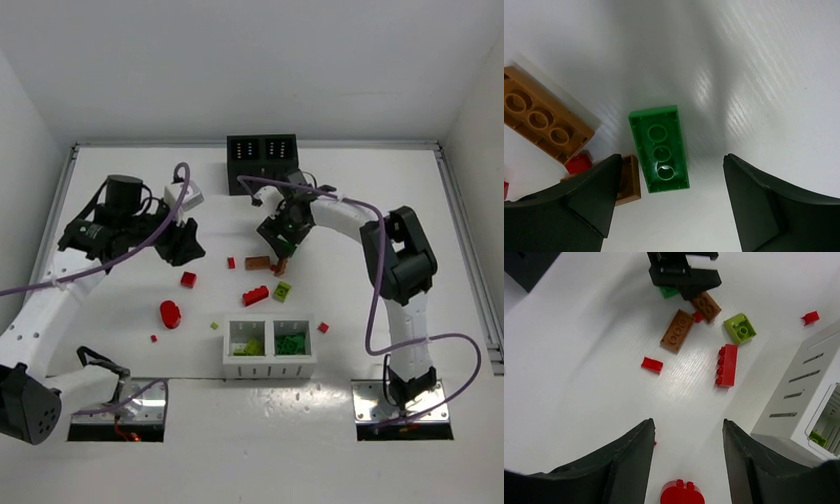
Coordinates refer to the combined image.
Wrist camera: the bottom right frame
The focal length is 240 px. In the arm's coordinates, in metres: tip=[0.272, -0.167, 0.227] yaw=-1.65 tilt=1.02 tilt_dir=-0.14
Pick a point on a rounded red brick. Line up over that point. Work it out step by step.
Rounded red brick: pixel (682, 499)
Spot straight below the gripper: (681, 429)
Error right in the picture ~ 0.001 m
Error up in the picture ~ -0.098 m
Picture right, in the arm's axes = (cos(yaw), sin(yaw)) = (cos(-1.65), sin(-1.65)) = (-0.079, -0.997)
Picture up, in the arm's axes = (-sin(yaw), cos(yaw)) = (0.997, -0.079)
Move = error right * picture right + error up * picture up = 0.001 * (-0.079, -0.997) + (-0.098) * (0.997, -0.079) = (-0.098, 0.007) m
Goal = tip + move = (0.272, -0.167) + (-0.098, 0.007) = (0.174, -0.160) m
Length of the move = sqrt((-0.098)**2 + 0.007**2) = 0.098 m
Lined up already (within 0.02 m)? 0.098 >= 0.02, so no
